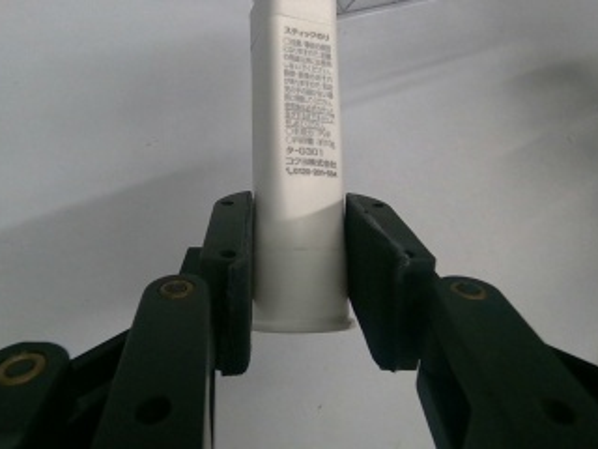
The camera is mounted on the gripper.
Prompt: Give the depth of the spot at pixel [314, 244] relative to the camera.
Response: That's 97 millimetres.

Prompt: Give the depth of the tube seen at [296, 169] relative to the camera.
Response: That's 98 millimetres.

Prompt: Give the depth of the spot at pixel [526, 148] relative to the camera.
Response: That's 252 millimetres.

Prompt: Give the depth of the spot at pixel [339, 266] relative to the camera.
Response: That's 98 millimetres.

